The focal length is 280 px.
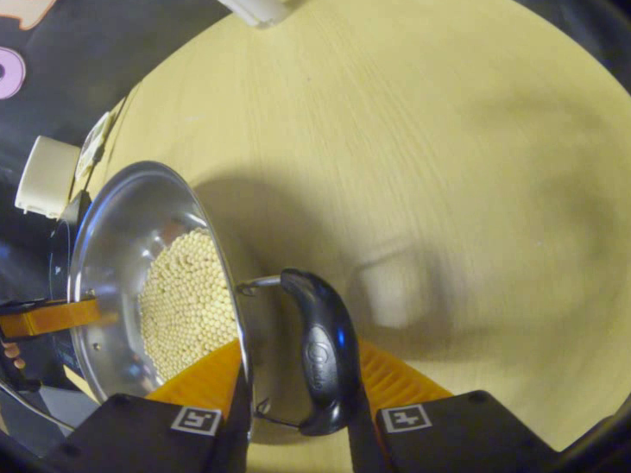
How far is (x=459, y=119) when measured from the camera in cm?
13.5

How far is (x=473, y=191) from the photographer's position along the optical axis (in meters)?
0.13

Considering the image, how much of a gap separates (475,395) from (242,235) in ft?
0.59

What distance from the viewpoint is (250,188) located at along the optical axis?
203mm

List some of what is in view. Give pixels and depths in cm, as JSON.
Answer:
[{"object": "pot handle", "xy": [325, 356], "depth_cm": 8.6}]

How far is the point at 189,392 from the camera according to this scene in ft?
0.25

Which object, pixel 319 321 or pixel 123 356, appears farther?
pixel 123 356

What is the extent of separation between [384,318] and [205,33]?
55.1 cm

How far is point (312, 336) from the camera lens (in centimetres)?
9.1

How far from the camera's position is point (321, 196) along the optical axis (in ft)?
0.56

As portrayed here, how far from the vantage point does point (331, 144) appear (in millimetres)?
175

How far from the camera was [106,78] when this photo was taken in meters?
0.38

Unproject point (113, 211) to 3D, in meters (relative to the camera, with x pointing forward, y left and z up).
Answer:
(0.212, 0.189, 0.025)

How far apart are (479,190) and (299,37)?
0.794ft

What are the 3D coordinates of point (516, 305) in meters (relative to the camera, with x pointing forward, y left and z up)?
(0.107, -0.099, -0.039)

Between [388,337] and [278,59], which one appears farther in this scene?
[278,59]

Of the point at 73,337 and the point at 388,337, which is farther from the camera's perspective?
the point at 73,337

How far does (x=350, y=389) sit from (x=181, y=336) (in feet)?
0.57
